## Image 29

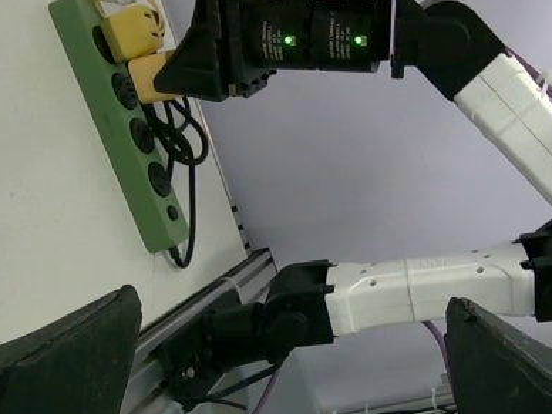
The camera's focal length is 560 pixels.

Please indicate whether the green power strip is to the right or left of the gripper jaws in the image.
Left.
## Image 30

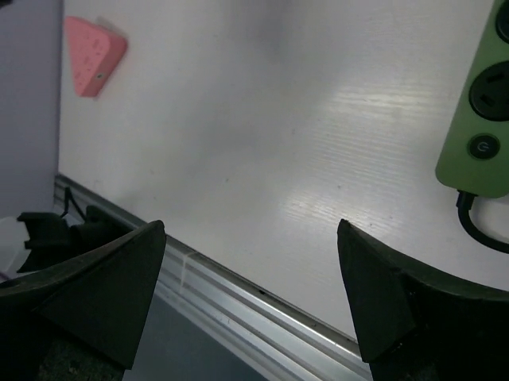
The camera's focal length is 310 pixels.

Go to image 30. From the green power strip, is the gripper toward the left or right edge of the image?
Left.
